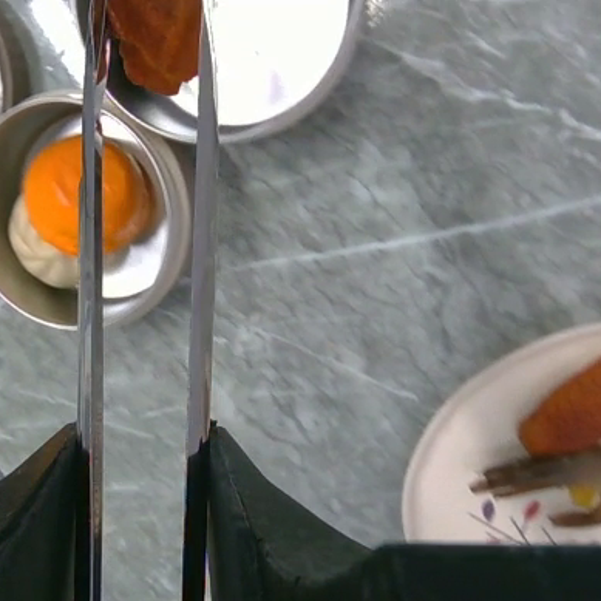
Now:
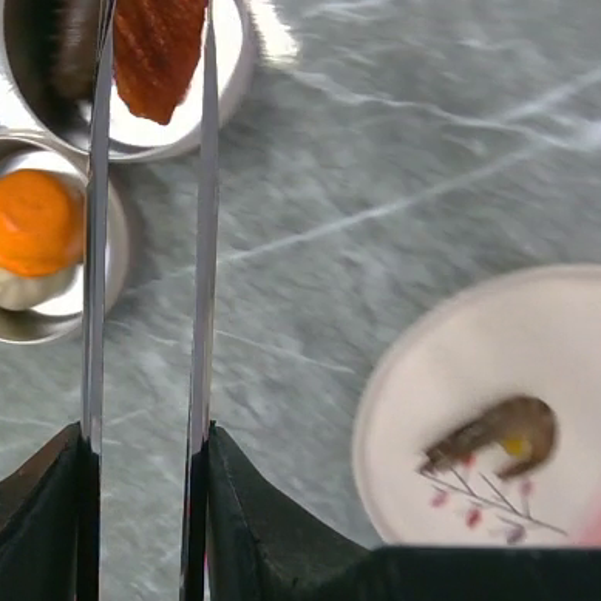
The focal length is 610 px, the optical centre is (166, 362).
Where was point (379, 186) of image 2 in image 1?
[482, 198]
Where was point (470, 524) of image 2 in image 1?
hidden
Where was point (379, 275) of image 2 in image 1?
[465, 299]
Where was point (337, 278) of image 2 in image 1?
[416, 296]
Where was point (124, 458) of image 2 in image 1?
[155, 452]
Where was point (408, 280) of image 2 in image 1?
[498, 308]
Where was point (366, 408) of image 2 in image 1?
[427, 441]
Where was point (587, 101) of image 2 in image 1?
out of view
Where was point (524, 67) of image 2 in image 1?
out of view
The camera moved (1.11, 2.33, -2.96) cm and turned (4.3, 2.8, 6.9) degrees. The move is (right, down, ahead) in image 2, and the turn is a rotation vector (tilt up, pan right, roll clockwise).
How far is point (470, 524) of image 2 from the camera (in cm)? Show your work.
Same point in image 1: hidden, so can't triangulate
Estimated depth ≈ 36.1 cm
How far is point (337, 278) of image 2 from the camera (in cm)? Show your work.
Same point in image 1: (416, 296)
Lens distortion: small
Corrected for the turn = (416, 296) rotated by (-4.3, -2.8, -6.9) degrees = (374, 316)
Shift in y = 316 − 278 = 38 px
Pixels from centre = 316 − 362 = -46 px
Depth = (focal length × move down − pixels from centre × move ahead) ÷ shift = (610 × 2.33 − (-46) × (-2.96)) ÷ 38 = (1421.3 − 136.16) ÷ 38 = 1285.14 ÷ 38 = 33.8 cm
